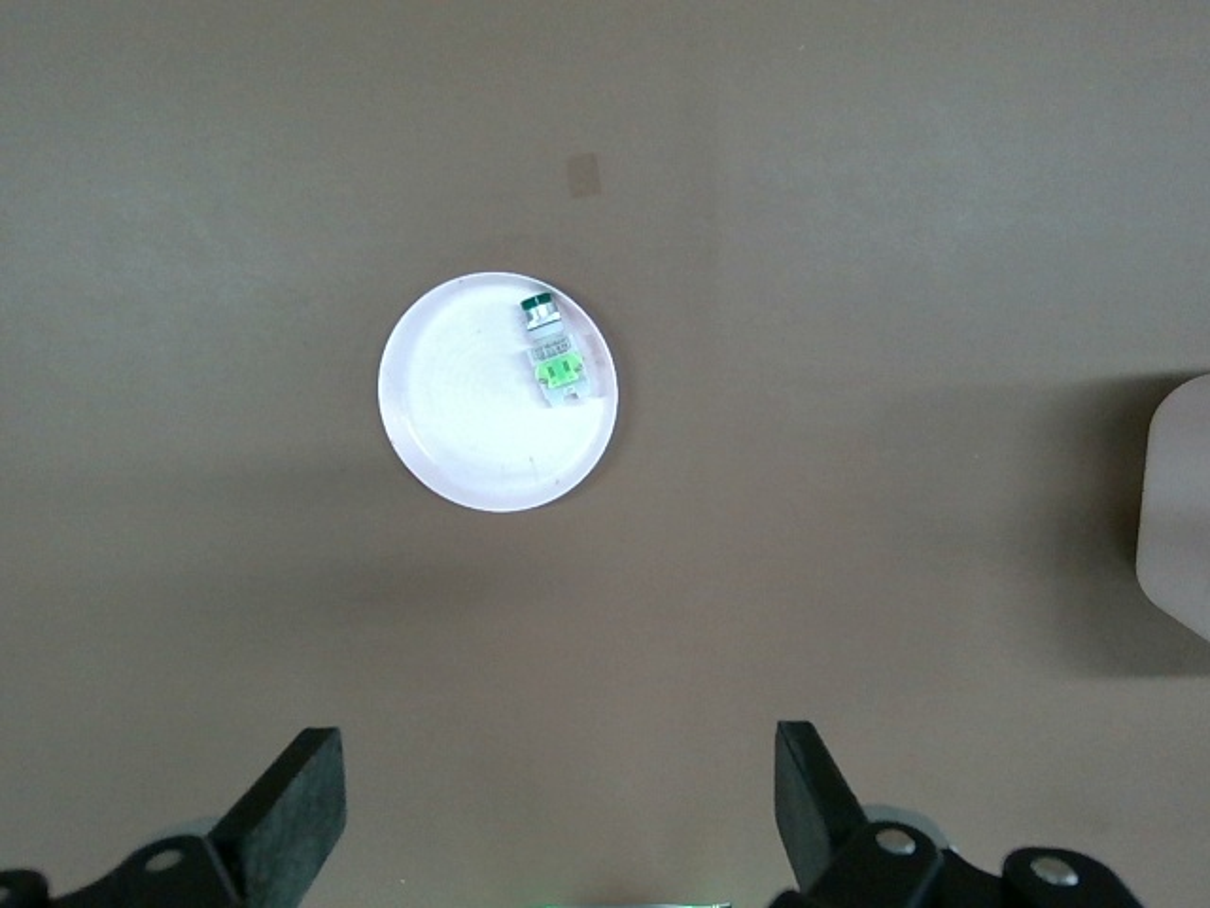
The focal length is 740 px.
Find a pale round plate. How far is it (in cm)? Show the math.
Location: (467, 417)
Opposite edges: (379, 392), (617, 392)
Size in the image = 617 - 379 = 238 px
True size ≈ 18.6 cm
Distance = focal length · true size / size in the image = 740 · 18.6 / 238 = 57.8 cm
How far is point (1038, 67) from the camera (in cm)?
52.9
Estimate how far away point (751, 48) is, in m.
0.530
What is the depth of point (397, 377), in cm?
57.4
